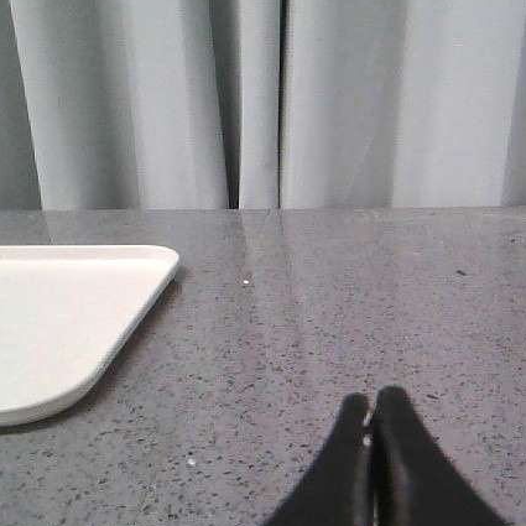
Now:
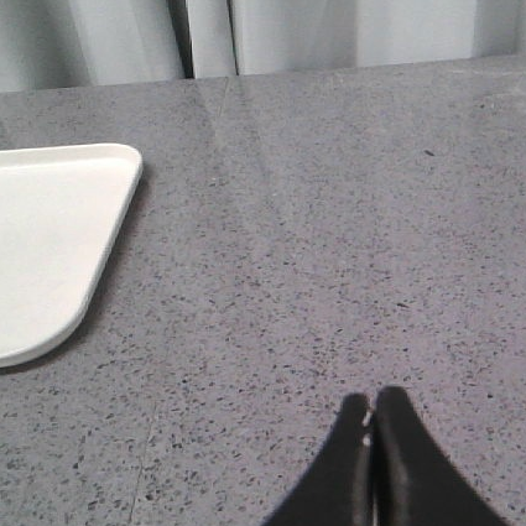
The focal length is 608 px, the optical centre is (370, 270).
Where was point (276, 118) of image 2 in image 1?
[312, 240]
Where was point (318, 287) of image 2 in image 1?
[343, 376]
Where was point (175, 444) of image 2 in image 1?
[170, 515]
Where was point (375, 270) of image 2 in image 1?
[404, 364]
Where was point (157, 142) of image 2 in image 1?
[196, 252]
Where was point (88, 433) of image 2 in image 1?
[76, 497]
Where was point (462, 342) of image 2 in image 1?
[499, 435]
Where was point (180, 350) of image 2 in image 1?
[189, 424]
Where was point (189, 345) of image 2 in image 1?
[201, 420]
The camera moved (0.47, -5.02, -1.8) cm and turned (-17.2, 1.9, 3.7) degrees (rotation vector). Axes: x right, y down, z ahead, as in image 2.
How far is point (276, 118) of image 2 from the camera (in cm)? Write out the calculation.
Same point in image 1: (312, 240)
Lens distortion: small
With the camera's turn undone = (312, 240) rotated by (17.2, -1.9, -3.7) degrees = (279, 53)
Disparity in y = 53 - 118 = -65 px
Pixels from centre = 53 - 270 = -217 px
Depth = (focal length × move down - pixels from centre × move ahead) / disparity = (608 × (-5.02) - (-217) × (-1.8)) / (-65) = (-3052.16 - 390.6) / (-65) = -3442.76 / (-65) = 53.0 cm
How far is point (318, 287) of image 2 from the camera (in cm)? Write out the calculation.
Same point in image 1: (343, 376)
Lens distortion: small
With the camera's turn undone = (343, 376) rotated by (17.2, -1.9, -3.7) degrees = (324, 194)
Disparity in y = 194 - 287 = -93 px
Pixels from centre = 194 - 270 = -76 px
Depth = (focal length × move down - pixels from centre × move ahead) / disparity = (608 × (-5.02) - (-76) × (-1.8)) / (-93) = (-3052.16 - 136.8) / (-93) = -3188.96 / (-93) = 34.3 cm
